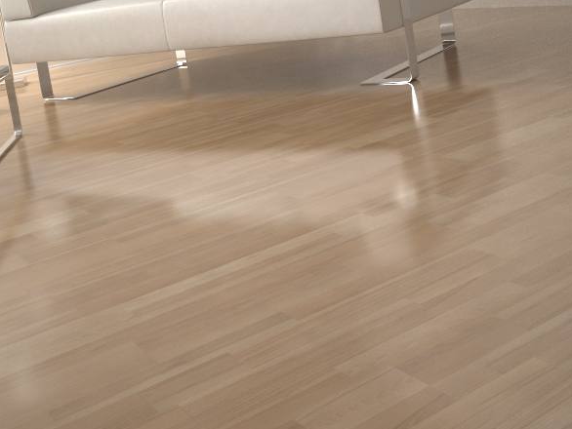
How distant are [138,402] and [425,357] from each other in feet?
1.12

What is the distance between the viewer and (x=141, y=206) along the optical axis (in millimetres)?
1890

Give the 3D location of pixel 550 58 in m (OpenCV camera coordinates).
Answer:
(0.88, -0.51, 2.80)

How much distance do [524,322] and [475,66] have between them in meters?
1.90

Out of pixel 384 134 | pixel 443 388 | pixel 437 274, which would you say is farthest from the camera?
pixel 384 134

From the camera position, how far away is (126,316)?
4.38 feet

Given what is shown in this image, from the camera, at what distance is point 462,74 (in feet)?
9.07

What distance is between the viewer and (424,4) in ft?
9.34

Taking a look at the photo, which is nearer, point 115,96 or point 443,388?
point 443,388

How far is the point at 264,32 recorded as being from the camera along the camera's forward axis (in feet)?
9.33

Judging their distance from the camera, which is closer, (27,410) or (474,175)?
(27,410)

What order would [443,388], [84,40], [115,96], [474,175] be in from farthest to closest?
[115,96]
[84,40]
[474,175]
[443,388]

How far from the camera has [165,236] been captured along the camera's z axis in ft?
5.46

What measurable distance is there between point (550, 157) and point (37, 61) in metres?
2.41

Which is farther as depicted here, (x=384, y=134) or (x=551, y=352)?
(x=384, y=134)

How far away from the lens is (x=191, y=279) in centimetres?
143

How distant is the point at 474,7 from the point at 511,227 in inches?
138

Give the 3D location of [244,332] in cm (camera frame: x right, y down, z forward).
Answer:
(-5, 15, 122)

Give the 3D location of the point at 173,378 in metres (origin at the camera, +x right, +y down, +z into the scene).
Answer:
(-0.14, 0.20, 1.13)

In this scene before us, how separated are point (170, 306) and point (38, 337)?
19 centimetres

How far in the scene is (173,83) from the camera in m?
3.64

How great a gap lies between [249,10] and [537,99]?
1068 mm

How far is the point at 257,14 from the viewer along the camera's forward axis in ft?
9.29
